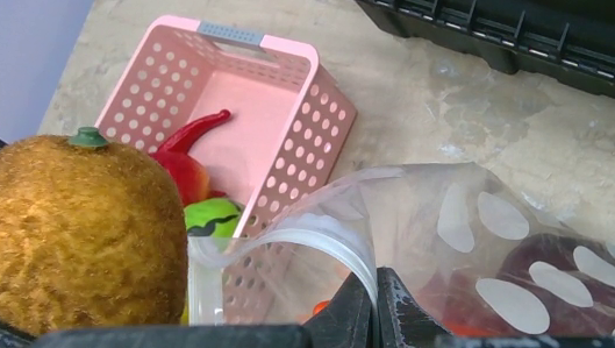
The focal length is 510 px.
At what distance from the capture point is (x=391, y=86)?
42.7 cm

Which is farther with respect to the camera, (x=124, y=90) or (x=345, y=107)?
(x=124, y=90)

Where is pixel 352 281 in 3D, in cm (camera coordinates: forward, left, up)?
(12.6, -1.2, -2.6)

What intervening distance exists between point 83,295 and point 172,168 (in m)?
0.36

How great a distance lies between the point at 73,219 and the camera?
9.6 cm

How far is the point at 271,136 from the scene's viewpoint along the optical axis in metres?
0.48

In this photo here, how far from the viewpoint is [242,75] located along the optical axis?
51.7 centimetres

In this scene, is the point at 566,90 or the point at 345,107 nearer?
the point at 566,90

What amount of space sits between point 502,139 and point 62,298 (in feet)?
1.08

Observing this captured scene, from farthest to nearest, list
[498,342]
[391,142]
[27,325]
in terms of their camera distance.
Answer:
[391,142], [27,325], [498,342]

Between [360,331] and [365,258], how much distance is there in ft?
0.14

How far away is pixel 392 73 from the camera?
43.1 cm

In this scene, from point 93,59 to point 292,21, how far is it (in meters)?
0.31

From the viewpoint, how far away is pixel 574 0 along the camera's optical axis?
222mm

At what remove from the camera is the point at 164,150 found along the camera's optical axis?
51.1 cm

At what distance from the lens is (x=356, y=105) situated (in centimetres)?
44.1

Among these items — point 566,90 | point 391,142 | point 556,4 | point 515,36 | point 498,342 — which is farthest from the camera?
point 391,142

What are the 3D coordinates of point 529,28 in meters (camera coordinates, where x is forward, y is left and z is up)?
(0.254, -0.119, 0.078)

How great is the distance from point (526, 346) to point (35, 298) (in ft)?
0.29

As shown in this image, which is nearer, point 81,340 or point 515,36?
point 81,340

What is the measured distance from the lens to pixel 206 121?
1.669ft

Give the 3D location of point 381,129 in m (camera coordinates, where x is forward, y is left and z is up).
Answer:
(0.419, -0.063, 0.037)

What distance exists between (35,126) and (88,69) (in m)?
0.11
